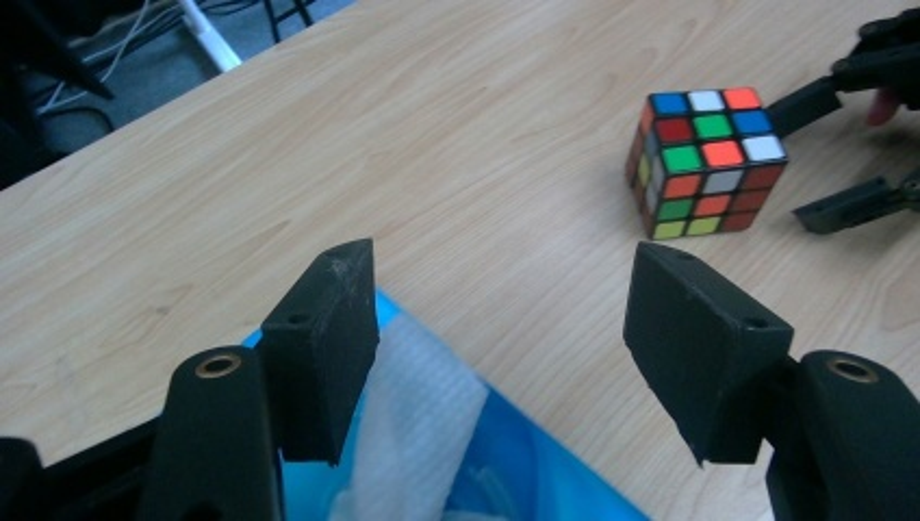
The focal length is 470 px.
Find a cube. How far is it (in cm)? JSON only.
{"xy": [708, 159], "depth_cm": 22.4}
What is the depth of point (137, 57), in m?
1.60
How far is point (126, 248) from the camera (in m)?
0.32
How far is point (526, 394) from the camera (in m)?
0.23
